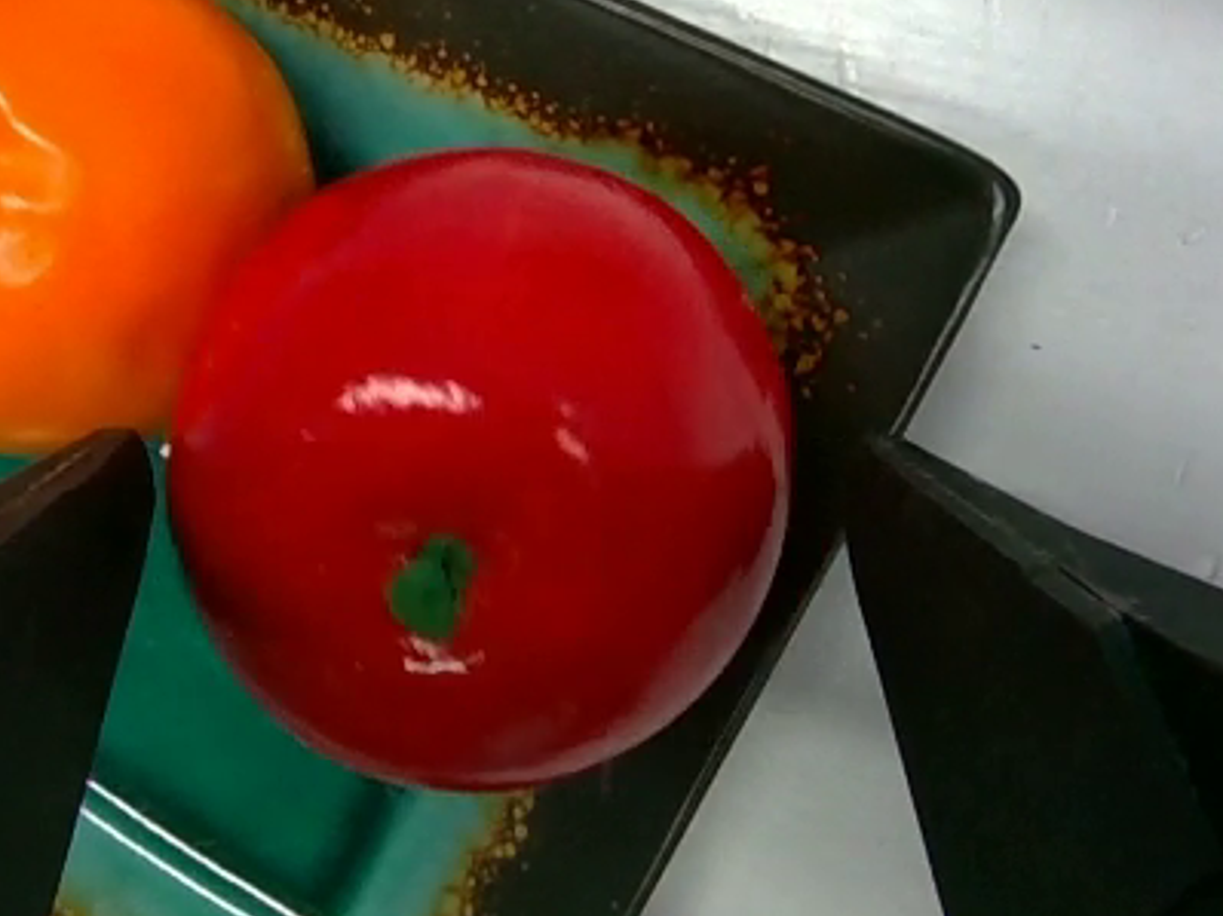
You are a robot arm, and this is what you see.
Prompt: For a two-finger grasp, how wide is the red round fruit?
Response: Roughly 7.6 cm.

